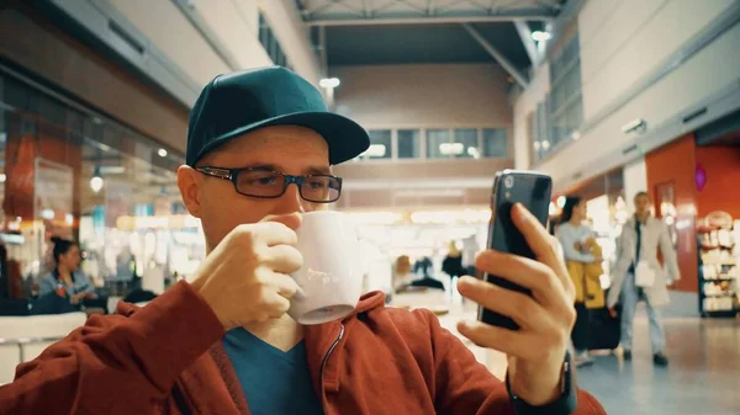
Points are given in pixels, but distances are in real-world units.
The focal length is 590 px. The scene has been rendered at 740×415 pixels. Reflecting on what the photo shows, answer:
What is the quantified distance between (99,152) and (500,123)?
55.0 feet

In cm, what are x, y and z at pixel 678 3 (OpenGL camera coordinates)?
(492, 326, -939)

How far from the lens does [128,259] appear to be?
28.0 feet

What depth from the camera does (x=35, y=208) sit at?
7.25 m

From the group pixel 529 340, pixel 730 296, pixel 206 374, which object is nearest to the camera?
pixel 529 340

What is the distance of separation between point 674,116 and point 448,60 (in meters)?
13.0

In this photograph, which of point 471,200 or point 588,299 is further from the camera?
point 471,200

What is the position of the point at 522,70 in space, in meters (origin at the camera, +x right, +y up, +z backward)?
(5.45, 4.90, -21.08)

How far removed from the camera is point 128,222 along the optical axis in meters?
8.73

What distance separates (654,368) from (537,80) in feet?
48.2

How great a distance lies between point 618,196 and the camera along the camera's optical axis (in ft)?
42.9

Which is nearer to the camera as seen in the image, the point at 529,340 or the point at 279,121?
the point at 529,340

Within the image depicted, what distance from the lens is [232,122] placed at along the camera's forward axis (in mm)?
1221

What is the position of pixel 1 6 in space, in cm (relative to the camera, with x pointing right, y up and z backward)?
(-252, 137, -403)

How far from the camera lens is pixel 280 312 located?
0.87 metres

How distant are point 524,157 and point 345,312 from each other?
20688 mm

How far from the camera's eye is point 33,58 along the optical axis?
14.7 feet

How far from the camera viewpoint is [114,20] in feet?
17.2

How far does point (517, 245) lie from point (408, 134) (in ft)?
71.3

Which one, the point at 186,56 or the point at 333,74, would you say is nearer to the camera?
the point at 186,56

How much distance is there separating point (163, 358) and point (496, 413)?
0.54 metres

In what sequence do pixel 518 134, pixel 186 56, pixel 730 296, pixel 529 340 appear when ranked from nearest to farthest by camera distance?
pixel 529 340
pixel 186 56
pixel 730 296
pixel 518 134

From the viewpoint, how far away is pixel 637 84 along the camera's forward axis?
1108 cm
